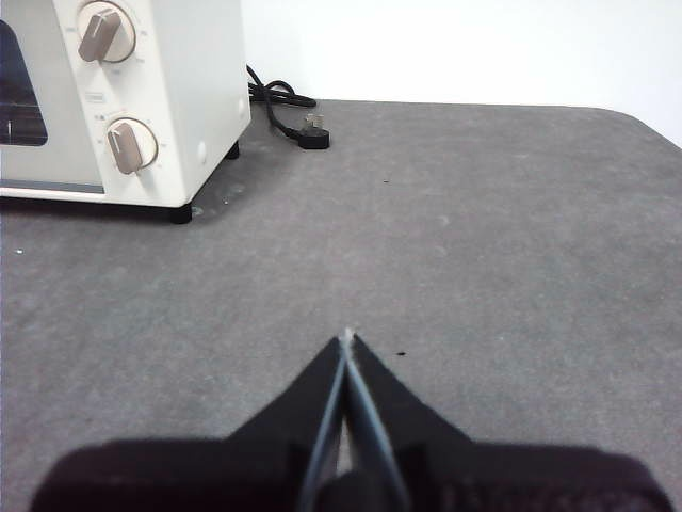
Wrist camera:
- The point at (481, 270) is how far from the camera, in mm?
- 366 mm
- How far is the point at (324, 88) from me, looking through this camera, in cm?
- 71.2 cm
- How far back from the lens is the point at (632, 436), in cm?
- 24.8 cm
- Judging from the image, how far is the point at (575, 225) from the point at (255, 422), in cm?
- 40.9 cm
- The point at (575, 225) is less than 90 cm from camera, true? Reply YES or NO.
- YES
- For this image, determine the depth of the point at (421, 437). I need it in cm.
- 8.0 cm
